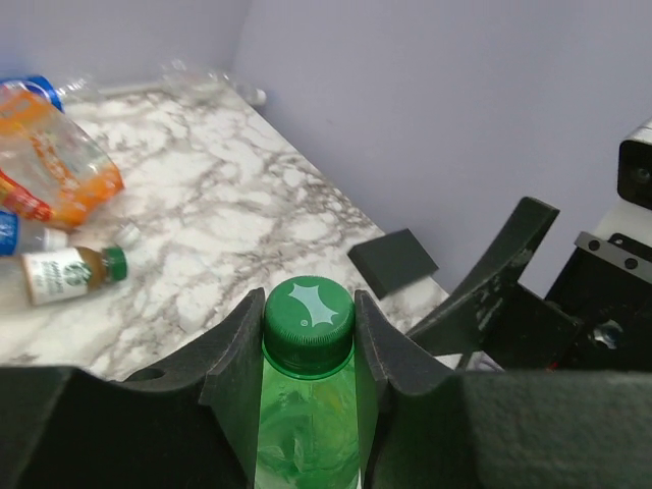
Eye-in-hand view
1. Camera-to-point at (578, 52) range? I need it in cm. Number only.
53.2
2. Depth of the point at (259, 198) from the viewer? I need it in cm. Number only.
67.0
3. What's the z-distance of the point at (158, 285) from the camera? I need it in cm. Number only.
48.9
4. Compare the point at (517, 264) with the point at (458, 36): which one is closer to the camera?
point at (517, 264)
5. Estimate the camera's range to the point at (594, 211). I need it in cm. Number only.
59.8
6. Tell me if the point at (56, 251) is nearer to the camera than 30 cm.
no
